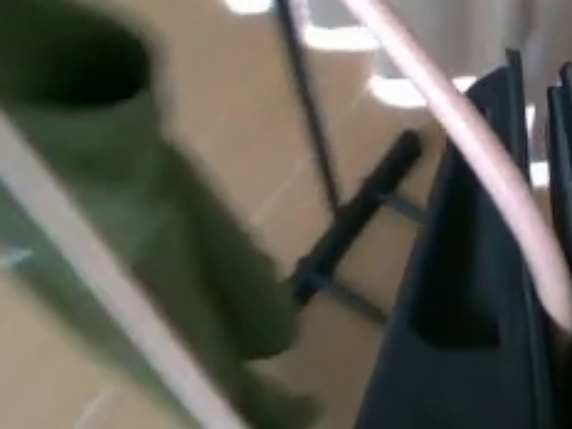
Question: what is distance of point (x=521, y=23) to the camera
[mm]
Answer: About 898 mm.

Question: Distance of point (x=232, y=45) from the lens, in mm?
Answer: About 1359 mm.

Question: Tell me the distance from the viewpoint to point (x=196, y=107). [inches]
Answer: About 52.3 in.

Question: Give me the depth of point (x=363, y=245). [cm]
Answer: About 117.6 cm.

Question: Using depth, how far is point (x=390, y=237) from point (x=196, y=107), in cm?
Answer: About 38.5 cm.

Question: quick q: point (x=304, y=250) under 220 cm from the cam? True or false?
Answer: True.

